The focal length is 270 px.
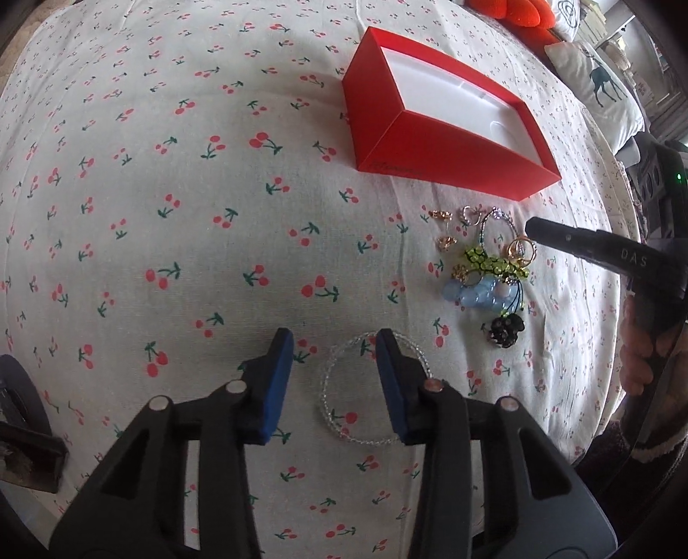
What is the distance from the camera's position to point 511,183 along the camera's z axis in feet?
0.56

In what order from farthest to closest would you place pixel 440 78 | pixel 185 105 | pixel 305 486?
pixel 440 78
pixel 185 105
pixel 305 486

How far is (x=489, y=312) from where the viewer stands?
164 mm

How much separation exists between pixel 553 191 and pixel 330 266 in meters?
0.31

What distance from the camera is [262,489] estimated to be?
9.7cm

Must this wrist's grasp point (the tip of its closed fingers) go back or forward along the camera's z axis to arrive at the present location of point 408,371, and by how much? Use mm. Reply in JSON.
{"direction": "back", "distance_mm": 44}

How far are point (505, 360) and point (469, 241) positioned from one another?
93 millimetres

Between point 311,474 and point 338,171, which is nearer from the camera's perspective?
point 311,474

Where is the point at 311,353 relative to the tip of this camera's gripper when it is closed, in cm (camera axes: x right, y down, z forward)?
(-1.0, 0.5, -0.6)

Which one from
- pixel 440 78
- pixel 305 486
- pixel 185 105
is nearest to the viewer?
pixel 305 486

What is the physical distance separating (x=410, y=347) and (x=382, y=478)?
3.13 inches

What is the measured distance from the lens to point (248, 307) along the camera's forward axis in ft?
0.39

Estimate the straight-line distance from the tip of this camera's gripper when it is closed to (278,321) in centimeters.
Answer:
2.8

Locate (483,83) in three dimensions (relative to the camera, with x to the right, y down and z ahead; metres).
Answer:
(0.131, -0.163, 0.158)

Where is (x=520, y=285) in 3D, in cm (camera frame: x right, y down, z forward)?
(15.1, 1.2, 17.5)

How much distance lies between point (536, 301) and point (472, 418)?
7.03 inches

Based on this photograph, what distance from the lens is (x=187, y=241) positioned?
0.12 m

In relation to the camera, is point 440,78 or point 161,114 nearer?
point 161,114

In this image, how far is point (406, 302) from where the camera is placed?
5.69 inches

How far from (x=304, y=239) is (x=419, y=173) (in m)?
0.09

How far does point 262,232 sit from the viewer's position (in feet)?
0.42

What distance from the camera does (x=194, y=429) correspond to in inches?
2.46

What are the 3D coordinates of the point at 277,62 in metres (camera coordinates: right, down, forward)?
(-0.042, -0.160, 0.153)

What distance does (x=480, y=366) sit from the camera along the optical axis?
0.15 meters

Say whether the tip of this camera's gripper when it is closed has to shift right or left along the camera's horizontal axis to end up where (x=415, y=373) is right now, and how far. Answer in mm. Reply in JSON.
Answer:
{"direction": "right", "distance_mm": 29}

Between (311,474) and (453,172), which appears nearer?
(311,474)

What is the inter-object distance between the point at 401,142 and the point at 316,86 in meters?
0.09
